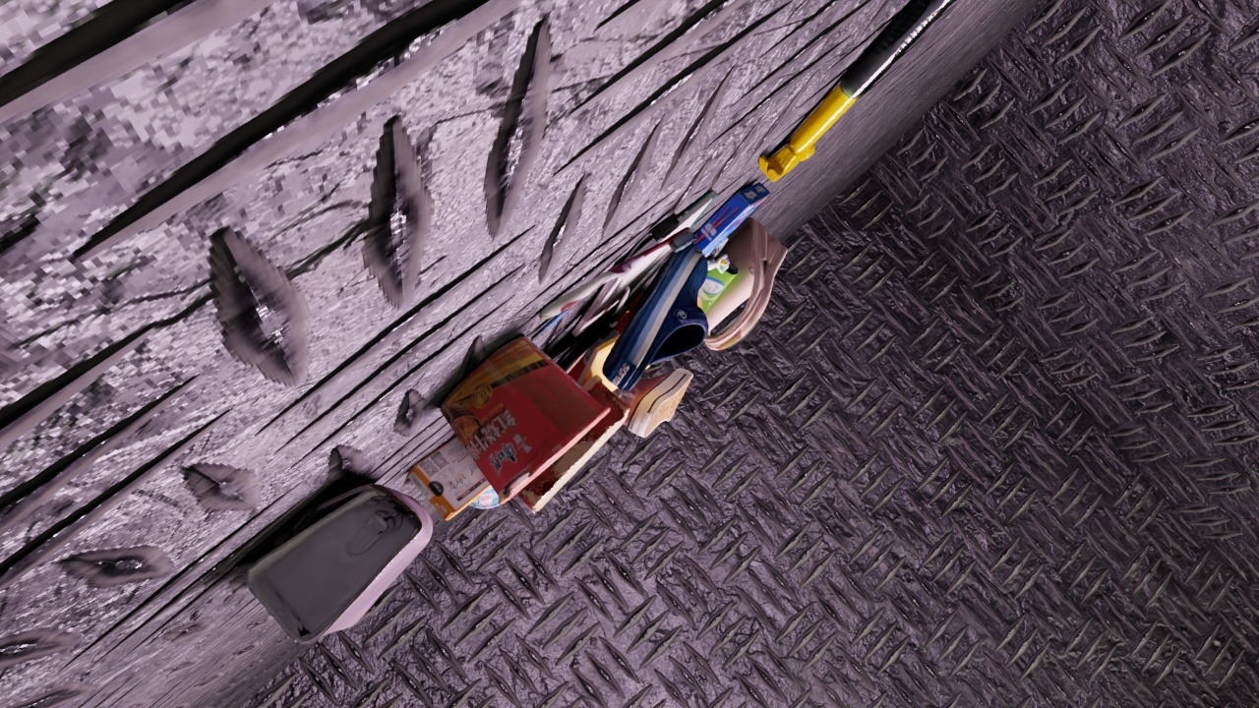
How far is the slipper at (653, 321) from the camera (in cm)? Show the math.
Edges: (707, 259), (620, 390)
Physical span parallel to the image plane: about 18.8 cm
Span in pixels = sqrt((707 - 620)^2 + (390 - 259)^2) = 157 px
Focal length: about 900 px
Distance = focal length * physical span / span in pixels = 900 * 18.8 / 157 = 107.8 cm
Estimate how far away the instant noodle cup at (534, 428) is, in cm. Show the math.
Edges: (489, 485), (590, 393)
Physical span parallel to the image plane: about 12.9 cm
Span in pixels = sqrt((590 - 489)^2 + (485 - 393)^2) = 137 px
Distance = focal length * physical span / span in pixels = 900 * 12.9 / 137 = 84.7 cm
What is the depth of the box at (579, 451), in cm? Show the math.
Edges: (613, 392), (534, 511)
Physical span parallel to the image plane: about 17.3 cm
Span in pixels = sqrt((613 - 534)^2 + (511 - 392)^2) = 143 px
Distance = focal length * physical span / span in pixels = 900 * 17.3 / 143 = 108.9 cm
